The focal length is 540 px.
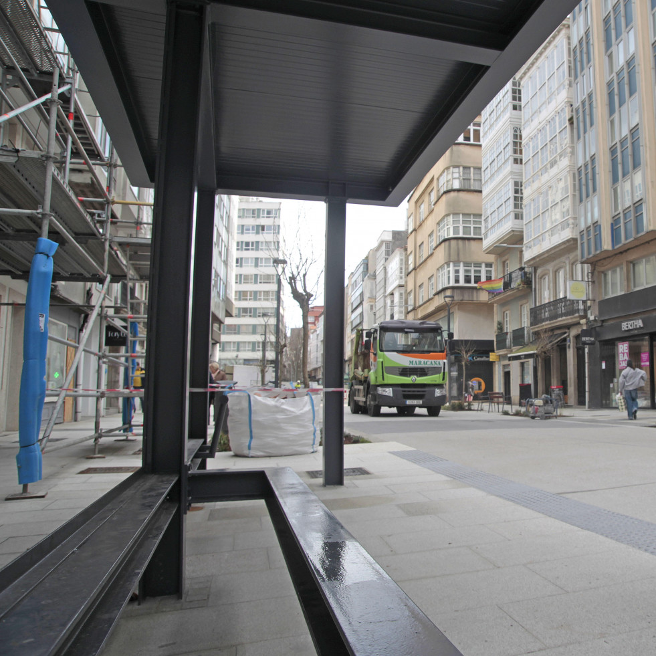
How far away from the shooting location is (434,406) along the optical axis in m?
19.2

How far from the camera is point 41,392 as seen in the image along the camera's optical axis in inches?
204

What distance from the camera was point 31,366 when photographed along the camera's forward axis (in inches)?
200

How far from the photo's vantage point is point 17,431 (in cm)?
1145

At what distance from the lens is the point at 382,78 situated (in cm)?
444

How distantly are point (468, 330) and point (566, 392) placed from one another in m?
13.1

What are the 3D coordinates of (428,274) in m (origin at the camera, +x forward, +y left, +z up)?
(49.25, -9.11, 4.86)

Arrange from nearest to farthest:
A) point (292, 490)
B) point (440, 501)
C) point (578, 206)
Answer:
point (292, 490) < point (440, 501) < point (578, 206)

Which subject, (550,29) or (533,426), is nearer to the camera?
(550,29)

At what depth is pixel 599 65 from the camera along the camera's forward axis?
26.7 metres

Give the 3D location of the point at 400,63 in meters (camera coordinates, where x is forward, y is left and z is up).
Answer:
(4.24, -0.57, 2.07)

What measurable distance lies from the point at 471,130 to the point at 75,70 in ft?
144

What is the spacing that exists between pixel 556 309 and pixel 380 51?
30.0m

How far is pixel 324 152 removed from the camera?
19.1ft

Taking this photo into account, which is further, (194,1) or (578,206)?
(578,206)

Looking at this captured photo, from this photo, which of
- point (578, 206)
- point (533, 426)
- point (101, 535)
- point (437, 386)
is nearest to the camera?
point (101, 535)

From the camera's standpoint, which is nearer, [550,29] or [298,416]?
[550,29]

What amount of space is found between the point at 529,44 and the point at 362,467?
18.0 ft

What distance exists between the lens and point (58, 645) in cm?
94

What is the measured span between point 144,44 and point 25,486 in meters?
4.23

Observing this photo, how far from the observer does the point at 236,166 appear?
6238mm

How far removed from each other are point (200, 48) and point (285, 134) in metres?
2.45

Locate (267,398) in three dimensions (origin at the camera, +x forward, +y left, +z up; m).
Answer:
(8.62, 0.97, -1.13)
